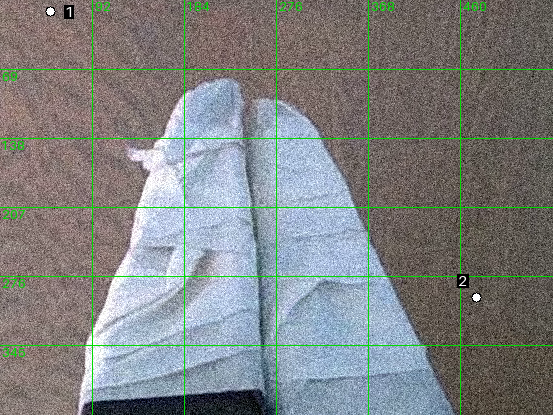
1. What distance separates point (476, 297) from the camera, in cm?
62.7 centimeters
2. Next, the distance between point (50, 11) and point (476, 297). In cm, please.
37.2 centimeters
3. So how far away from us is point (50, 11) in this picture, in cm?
59.5 centimeters
